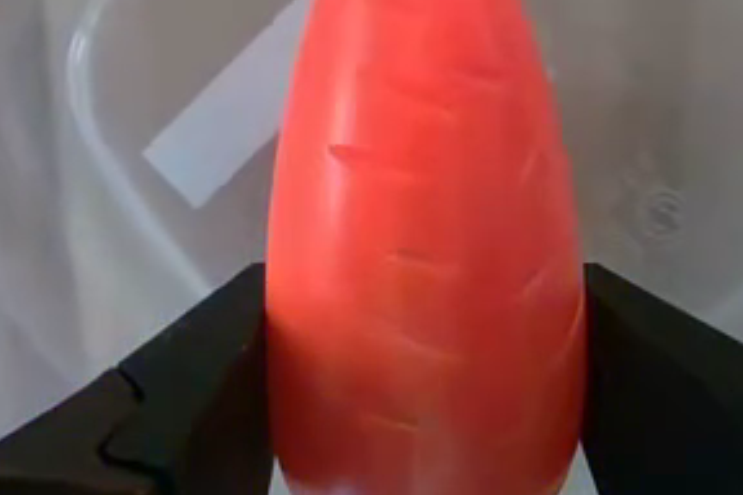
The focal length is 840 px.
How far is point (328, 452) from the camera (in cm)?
8.7
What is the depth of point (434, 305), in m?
0.083
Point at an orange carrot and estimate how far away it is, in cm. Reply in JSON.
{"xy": [424, 207], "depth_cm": 8.3}
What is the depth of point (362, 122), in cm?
8.5
